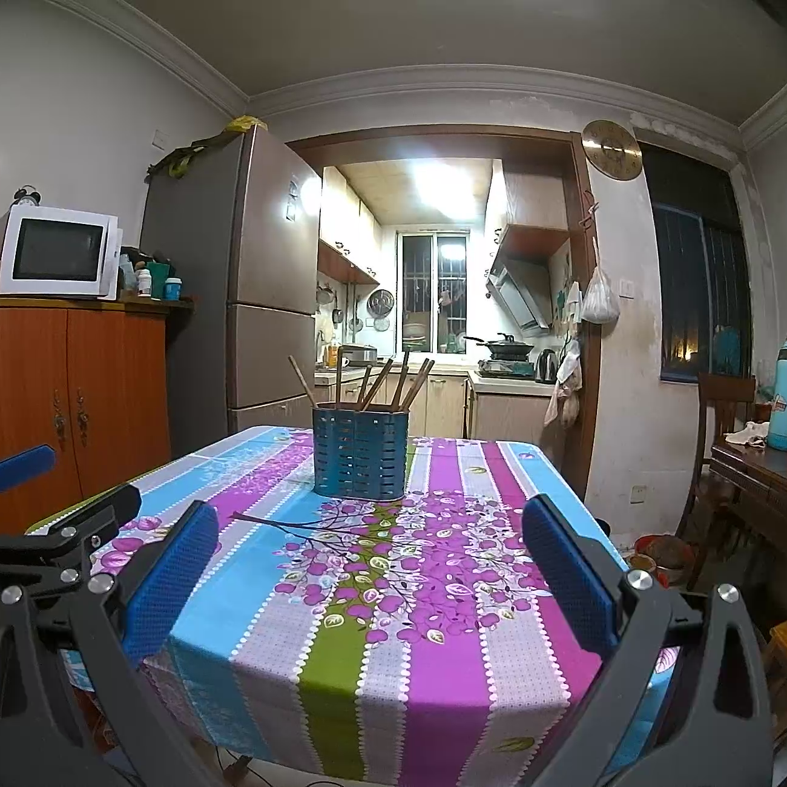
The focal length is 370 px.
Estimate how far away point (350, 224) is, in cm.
275.1
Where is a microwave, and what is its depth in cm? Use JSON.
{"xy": [71, 258], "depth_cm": 69.3}
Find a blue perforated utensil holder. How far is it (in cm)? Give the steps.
Location: (360, 449)
Endpoints: (314, 452), (406, 456)
Size in the image = sqrt((406 - 314)^2 + (456 - 452)^2) = 92 px
Real size: about 14.2 cm
Depth = focal length * real size / size in the image = 370 * 14.2 / 92 = 57.1 cm
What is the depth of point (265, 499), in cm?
55.1
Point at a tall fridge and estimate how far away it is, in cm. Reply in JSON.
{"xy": [235, 225], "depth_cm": 109.8}
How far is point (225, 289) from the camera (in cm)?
113.7
